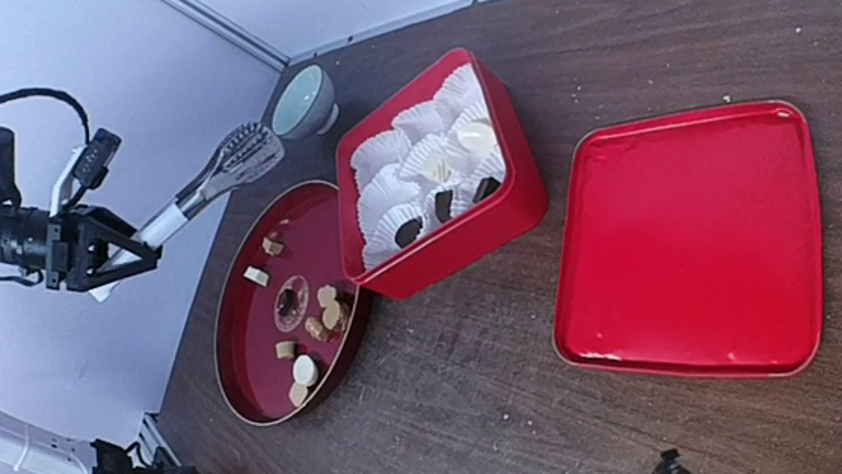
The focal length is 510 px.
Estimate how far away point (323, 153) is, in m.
0.686
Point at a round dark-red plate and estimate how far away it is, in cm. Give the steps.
Location: (299, 219)
Endpoints: (257, 425), (331, 184)
Size in pixels = sqrt((331 - 257)^2 + (425 - 184)^2) = 252 px
Actual size: about 30.2 cm
Depth = focal length * actual size / size in pixels = 510 * 30.2 / 252 = 61.1 cm
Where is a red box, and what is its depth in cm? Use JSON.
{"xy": [515, 209], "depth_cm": 38.7}
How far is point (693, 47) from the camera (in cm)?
35.8
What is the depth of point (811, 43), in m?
0.285
